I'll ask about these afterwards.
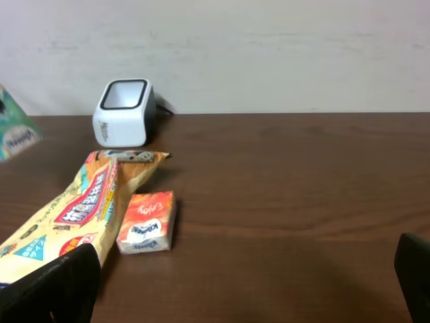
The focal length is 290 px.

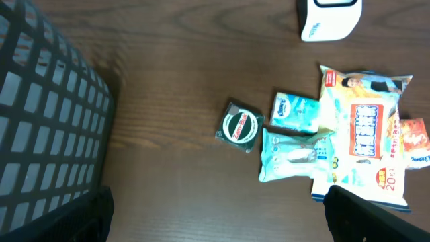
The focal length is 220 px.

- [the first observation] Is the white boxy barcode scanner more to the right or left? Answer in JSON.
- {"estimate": "left"}
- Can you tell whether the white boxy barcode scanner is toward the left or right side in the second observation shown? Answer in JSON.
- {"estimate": "right"}
